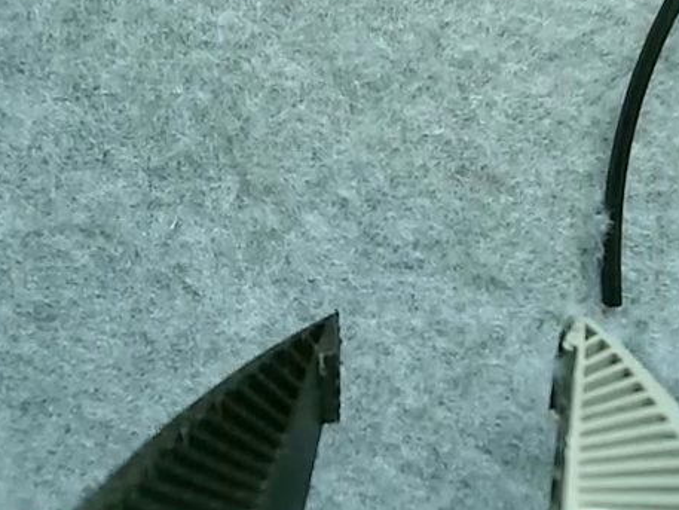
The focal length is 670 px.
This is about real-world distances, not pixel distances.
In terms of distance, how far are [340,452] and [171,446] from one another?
0.077 meters

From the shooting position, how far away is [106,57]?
0.171 meters

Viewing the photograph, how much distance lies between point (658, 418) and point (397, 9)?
0.367 ft

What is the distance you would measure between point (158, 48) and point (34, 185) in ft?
0.151

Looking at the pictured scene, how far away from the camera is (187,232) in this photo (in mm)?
167

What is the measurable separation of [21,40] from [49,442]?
3.96 inches

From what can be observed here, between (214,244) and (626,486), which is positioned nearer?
(626,486)

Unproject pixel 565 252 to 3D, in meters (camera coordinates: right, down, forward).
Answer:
(0.054, -0.001, 0.158)

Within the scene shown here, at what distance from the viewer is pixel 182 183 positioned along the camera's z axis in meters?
0.168

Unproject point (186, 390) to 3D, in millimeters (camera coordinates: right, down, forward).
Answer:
(-37, 33, 167)

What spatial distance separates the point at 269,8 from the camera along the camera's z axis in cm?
16.7

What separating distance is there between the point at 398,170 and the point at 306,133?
2.4 centimetres

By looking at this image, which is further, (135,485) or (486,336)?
(486,336)

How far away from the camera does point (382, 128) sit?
0.163 m

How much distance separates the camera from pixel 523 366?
0.158 meters

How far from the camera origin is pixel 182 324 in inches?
6.57

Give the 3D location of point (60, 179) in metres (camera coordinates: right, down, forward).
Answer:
(-0.070, -0.019, 0.172)

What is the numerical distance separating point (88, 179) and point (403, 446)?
102mm

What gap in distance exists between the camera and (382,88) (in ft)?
0.535

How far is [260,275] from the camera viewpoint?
16.5 centimetres
